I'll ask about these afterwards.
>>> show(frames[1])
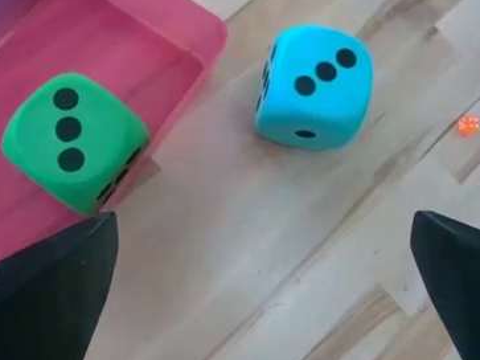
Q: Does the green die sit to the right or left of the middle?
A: left
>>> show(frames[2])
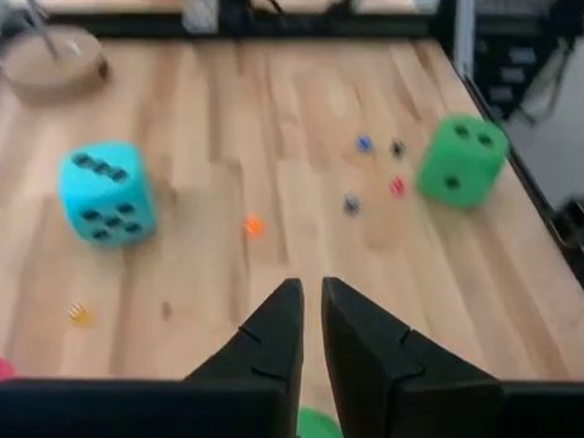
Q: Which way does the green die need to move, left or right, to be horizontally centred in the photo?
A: left
